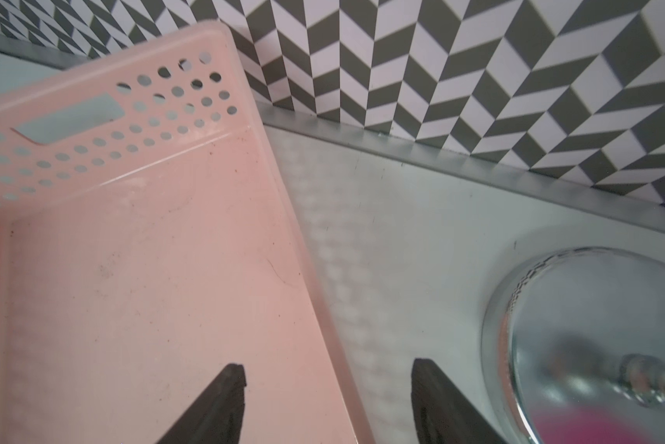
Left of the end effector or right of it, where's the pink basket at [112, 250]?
Left
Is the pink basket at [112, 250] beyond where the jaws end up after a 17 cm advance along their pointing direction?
No
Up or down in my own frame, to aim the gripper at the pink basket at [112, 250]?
Down
